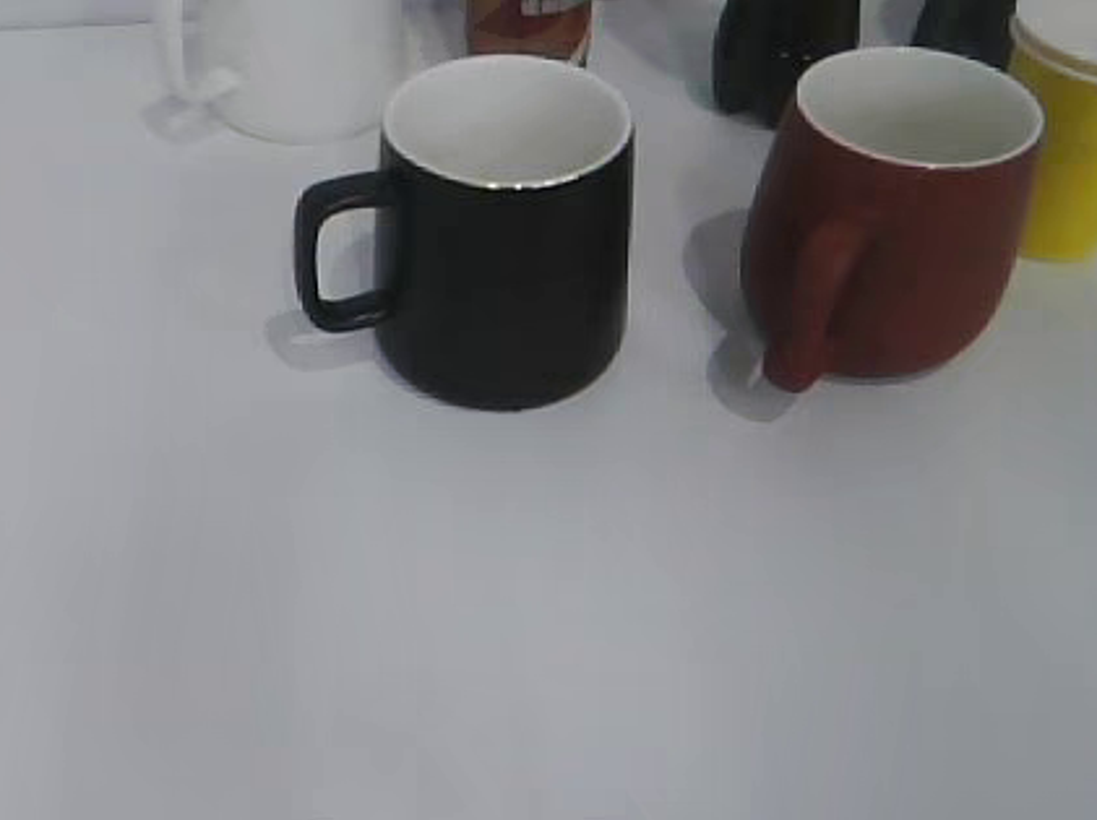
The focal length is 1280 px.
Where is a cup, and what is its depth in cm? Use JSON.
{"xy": [501, 191], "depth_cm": 38.0}
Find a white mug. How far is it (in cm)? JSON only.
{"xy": [298, 68], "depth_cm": 53.8}
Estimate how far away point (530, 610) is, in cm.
37.7
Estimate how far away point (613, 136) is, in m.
0.410
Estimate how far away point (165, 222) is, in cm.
51.9
